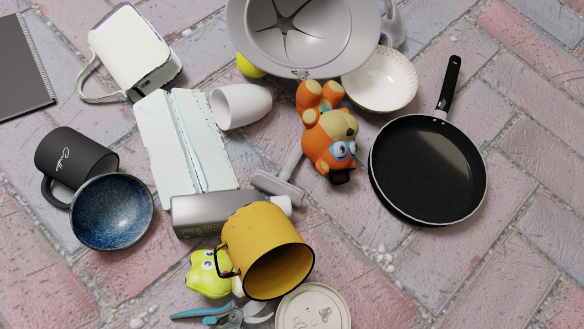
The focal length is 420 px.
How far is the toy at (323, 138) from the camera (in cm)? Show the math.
Opposite edges: (329, 80), (340, 184)
Actual span ≈ 17.4 cm
Span in pixels = √((340 − 329)² + (184 − 80)²) = 105 px
Depth = focal length × actual span / span in pixels = 420 × 17.4 / 105 = 69.6 cm
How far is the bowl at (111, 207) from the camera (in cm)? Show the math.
Opposite edges: (69, 210), (154, 210)
Actual span ≈ 12.4 cm
Span in pixels = 154 − 69 = 85 px
Depth = focal length × actual span / span in pixels = 420 × 12.4 / 85 = 61.3 cm
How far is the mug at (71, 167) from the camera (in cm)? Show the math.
Opposite edges: (46, 200), (110, 149)
Actual span ≈ 12.3 cm
Span in pixels = √((110 − 46)² + (200 − 149)²) = 82 px
Depth = focal length × actual span / span in pixels = 420 × 12.3 / 82 = 63.0 cm
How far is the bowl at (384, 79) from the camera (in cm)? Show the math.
Opposite edges: (356, 105), (409, 60)
Actual span ≈ 12.8 cm
Span in pixels = √((409 − 356)² + (105 − 60)²) = 70 px
Depth = focal length × actual span / span in pixels = 420 × 12.8 / 70 = 76.8 cm
